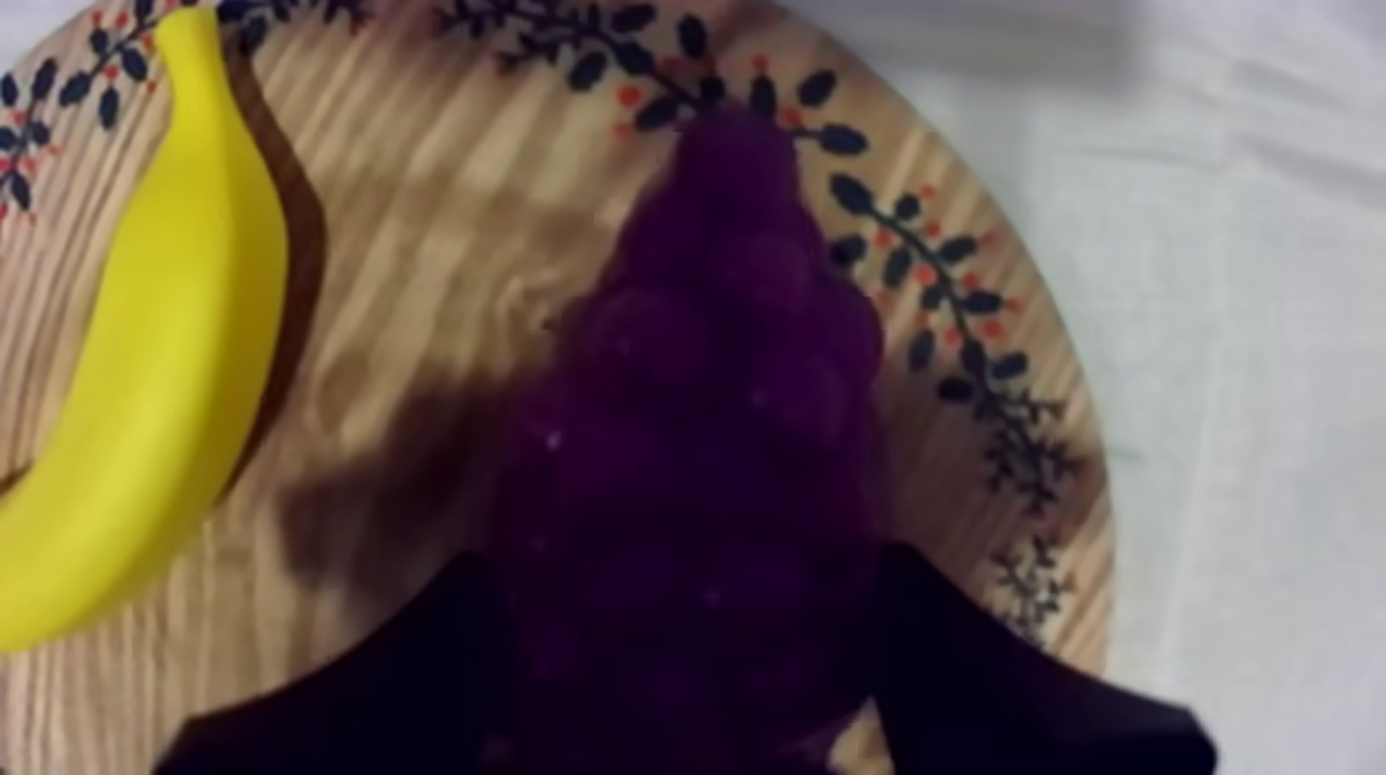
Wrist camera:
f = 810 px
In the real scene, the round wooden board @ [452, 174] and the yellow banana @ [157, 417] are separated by 6cm, point to point.
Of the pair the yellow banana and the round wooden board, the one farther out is the round wooden board.
